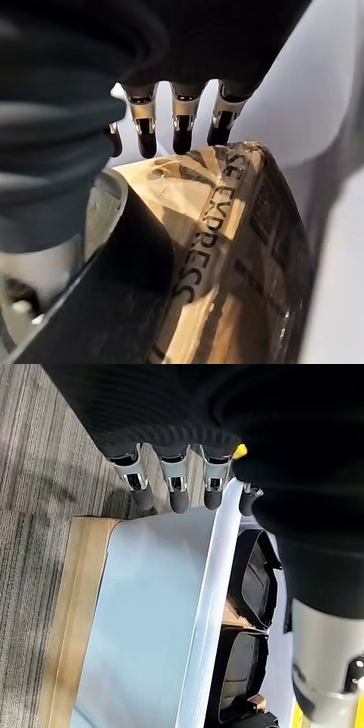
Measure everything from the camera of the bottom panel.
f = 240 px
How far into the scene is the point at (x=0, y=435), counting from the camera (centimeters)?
It's about 40.9 centimeters away.
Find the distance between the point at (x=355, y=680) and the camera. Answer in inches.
Maybe 2.4 inches.
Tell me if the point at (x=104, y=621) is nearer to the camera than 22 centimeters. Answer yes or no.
No.
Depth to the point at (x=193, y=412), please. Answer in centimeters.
The camera is 7.2 centimeters from the point at (x=193, y=412).
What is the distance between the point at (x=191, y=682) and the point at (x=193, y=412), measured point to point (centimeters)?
About 25.3 centimeters, straight-line.
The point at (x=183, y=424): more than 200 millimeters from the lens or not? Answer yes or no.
No.
